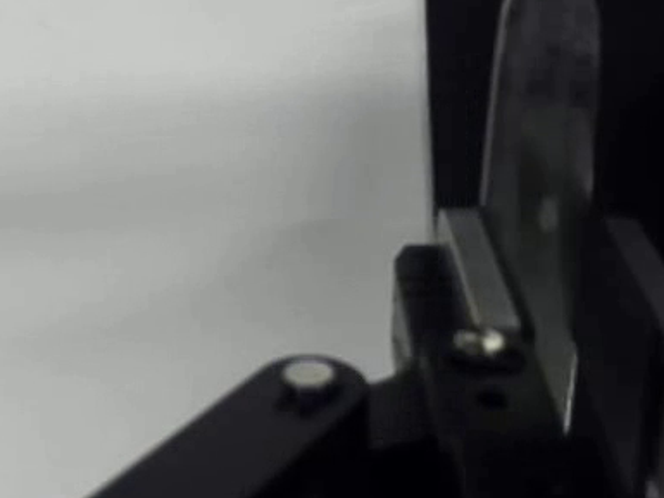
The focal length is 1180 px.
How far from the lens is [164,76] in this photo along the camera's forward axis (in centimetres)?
18.0

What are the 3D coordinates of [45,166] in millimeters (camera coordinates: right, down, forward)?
(-46, -13, 188)

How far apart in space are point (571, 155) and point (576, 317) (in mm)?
23

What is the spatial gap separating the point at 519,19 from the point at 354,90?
31mm

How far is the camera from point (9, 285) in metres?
0.201

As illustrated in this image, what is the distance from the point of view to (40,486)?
0.747 ft

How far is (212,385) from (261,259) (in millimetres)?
29

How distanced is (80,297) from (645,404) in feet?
0.340

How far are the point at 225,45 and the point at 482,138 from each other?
0.043 m

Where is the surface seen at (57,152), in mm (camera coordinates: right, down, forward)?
(-44, -16, 187)

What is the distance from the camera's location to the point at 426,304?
142 millimetres

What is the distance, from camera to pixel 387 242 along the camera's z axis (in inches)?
7.84

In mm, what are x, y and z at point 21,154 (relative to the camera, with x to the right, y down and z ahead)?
(-50, -15, 187)

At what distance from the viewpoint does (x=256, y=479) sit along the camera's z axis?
0.107 metres

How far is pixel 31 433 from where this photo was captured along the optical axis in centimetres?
22.0

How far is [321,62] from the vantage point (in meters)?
0.180

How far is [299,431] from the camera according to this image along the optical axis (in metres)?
0.114
